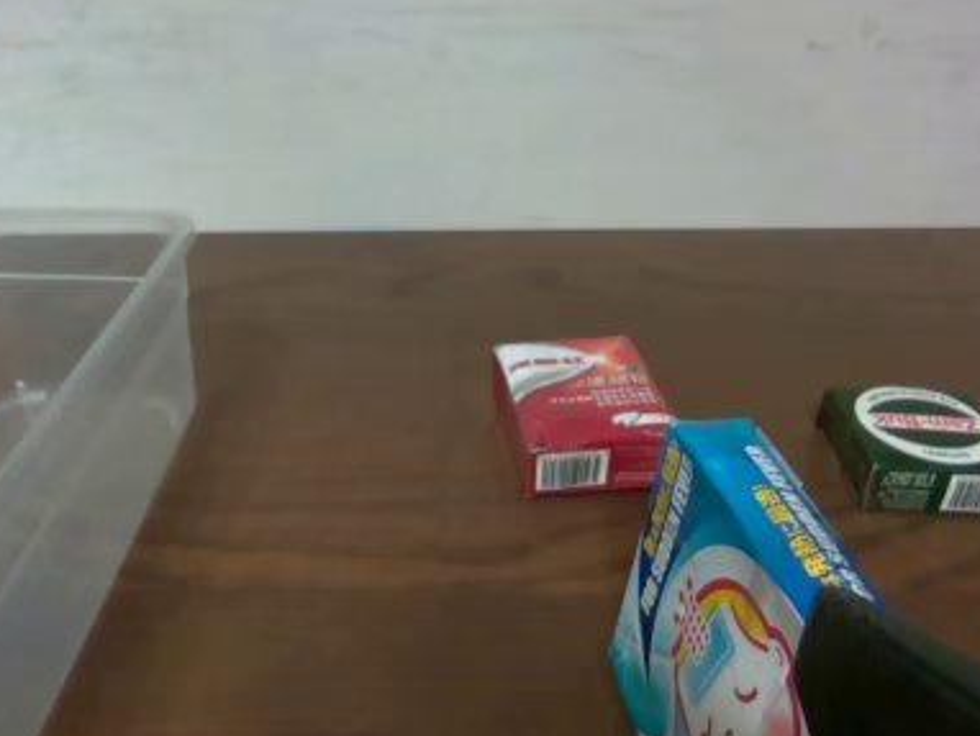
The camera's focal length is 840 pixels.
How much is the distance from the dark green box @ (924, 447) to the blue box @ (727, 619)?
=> around 20 centimetres
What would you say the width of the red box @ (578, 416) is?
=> around 7 centimetres
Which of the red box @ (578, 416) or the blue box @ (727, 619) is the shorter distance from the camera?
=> the blue box
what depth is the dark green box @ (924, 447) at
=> around 34 centimetres
